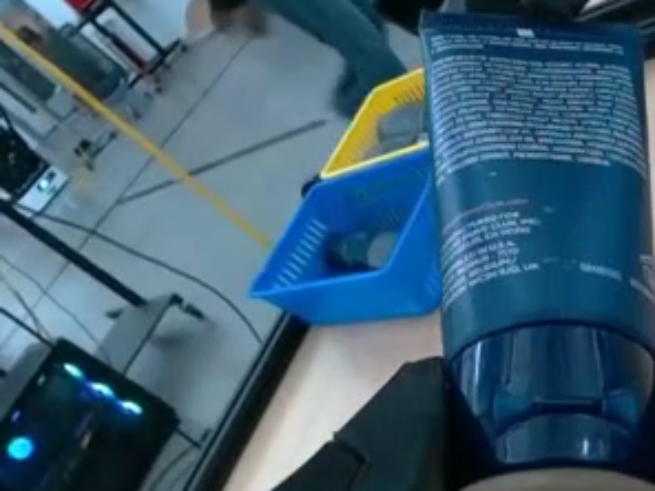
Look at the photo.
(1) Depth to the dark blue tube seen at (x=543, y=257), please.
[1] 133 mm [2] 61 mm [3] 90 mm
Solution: 3
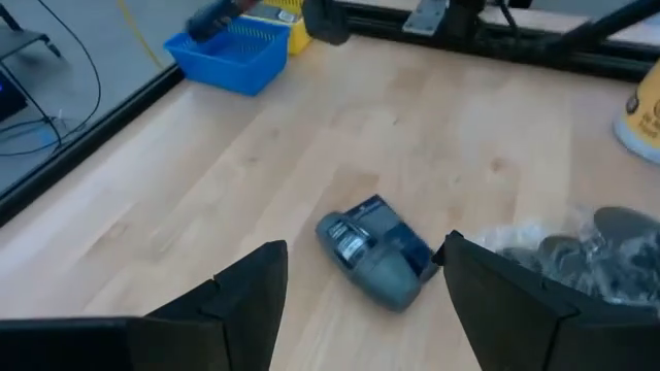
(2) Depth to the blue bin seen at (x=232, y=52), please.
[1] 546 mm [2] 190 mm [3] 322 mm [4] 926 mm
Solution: 1
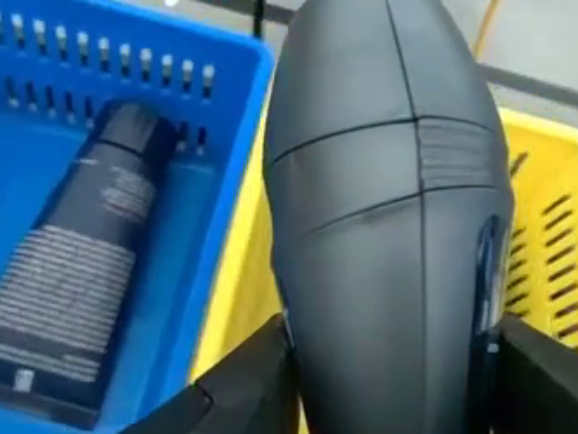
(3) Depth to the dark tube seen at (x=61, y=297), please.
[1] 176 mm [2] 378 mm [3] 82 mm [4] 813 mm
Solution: 1
